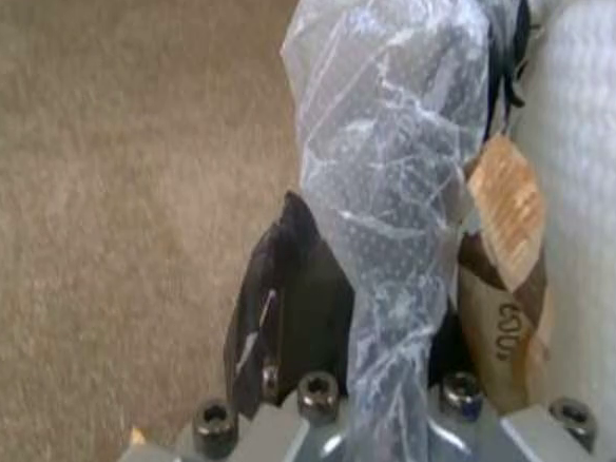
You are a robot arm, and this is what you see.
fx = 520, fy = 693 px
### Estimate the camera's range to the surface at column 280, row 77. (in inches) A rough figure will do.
around 25 in

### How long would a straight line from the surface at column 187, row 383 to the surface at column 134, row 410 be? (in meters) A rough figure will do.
around 0.04 m

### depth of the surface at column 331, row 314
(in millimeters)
around 113 mm

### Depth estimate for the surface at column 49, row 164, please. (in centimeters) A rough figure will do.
around 45 cm

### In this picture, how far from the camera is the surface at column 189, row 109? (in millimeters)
around 546 mm

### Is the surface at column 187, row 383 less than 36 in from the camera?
yes

